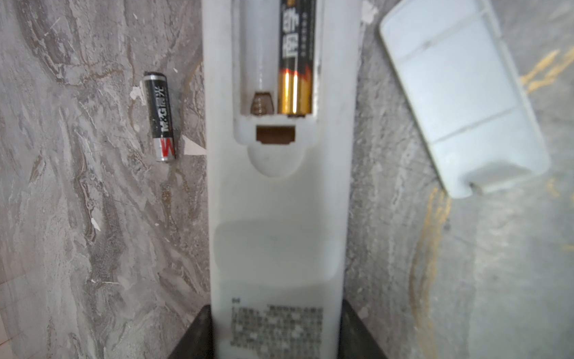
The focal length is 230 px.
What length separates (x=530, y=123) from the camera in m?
0.069

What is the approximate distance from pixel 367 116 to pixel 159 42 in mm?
110

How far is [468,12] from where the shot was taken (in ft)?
0.231

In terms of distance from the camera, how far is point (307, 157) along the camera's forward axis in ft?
0.227

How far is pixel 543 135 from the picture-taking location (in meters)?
0.070

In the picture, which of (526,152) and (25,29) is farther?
(25,29)

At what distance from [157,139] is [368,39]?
0.106 meters

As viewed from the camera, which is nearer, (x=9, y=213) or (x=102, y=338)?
(x=102, y=338)

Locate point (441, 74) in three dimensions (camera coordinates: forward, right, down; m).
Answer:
(0.075, 0.047, -0.030)

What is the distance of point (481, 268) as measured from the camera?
0.081 metres

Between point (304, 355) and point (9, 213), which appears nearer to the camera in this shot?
point (304, 355)

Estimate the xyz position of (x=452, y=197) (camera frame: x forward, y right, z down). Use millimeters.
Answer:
(79, 54, 6)

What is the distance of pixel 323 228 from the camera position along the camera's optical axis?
0.073 metres

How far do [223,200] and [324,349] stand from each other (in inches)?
2.37

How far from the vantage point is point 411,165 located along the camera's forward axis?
0.274 feet

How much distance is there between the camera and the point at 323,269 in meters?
0.075

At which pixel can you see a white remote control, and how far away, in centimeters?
[278, 222], 7.3 centimeters

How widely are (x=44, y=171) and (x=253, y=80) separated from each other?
0.250m

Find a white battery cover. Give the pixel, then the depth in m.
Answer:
(463,86), 0.073 m
